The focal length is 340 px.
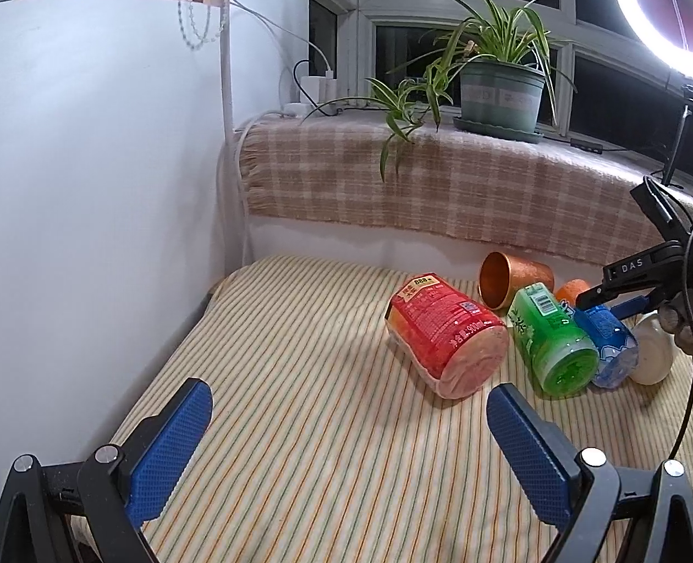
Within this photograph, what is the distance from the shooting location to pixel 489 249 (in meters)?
0.432

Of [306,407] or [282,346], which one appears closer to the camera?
[306,407]

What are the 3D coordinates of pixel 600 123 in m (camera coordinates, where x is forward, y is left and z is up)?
(0.856, -0.903, 0.571)

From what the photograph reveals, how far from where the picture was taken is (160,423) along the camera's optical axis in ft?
0.249

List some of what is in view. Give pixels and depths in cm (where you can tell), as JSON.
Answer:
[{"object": "blue-and-orange cup", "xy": [611, 345], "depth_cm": 25.6}, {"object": "white wall", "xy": [43, 216]}, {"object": "copper cup", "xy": [507, 276], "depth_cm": 39.6}, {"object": "red cup", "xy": [446, 340], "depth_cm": 25.6}, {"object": "potted plant", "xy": [501, 90], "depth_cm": 40.2}, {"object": "green cup", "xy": [551, 340], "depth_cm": 27.3}]

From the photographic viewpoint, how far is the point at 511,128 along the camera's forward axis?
1.402 ft

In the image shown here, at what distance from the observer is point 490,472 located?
0.718ft

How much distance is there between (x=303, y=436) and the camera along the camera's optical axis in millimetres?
255

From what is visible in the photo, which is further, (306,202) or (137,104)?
(306,202)

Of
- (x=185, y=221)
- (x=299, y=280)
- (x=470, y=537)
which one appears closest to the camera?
(x=470, y=537)

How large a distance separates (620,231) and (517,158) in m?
0.187

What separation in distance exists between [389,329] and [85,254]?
316 millimetres

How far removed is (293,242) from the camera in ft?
1.695

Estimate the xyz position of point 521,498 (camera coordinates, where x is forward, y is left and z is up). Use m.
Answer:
(0.195, -0.135, -0.166)

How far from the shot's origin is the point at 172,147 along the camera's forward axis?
0.353 meters

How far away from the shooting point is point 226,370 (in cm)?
31.7

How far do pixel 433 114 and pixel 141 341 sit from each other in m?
0.425

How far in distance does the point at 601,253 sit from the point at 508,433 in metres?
0.436
